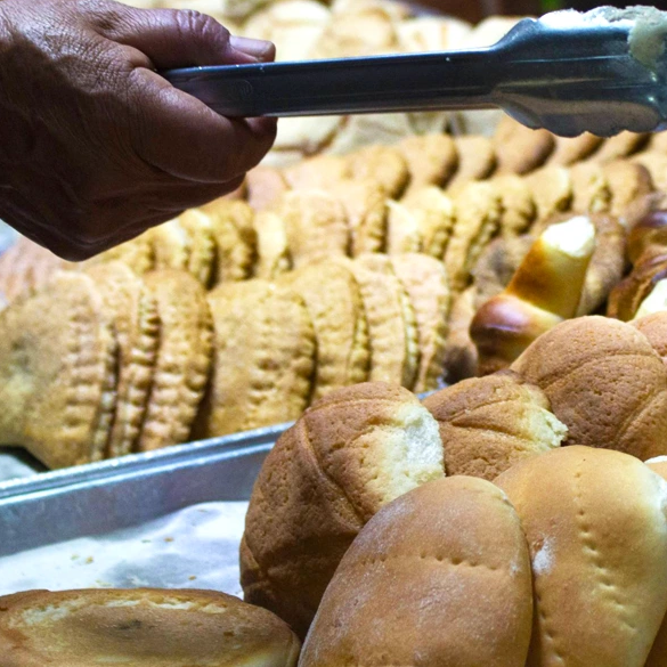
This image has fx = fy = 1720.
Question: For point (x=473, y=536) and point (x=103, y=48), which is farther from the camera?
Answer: point (x=103, y=48)

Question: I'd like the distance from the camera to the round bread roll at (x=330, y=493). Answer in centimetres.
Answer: ~57.0 centimetres

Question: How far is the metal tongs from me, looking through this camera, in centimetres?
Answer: ~56.2 centimetres

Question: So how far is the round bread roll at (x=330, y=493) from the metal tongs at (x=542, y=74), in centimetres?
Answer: ~15.4 centimetres

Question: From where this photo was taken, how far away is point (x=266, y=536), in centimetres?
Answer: ~58.7 centimetres

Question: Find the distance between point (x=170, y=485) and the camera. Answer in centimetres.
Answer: ~71.0 centimetres

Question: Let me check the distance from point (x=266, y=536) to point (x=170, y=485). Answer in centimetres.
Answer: ~13.5 centimetres

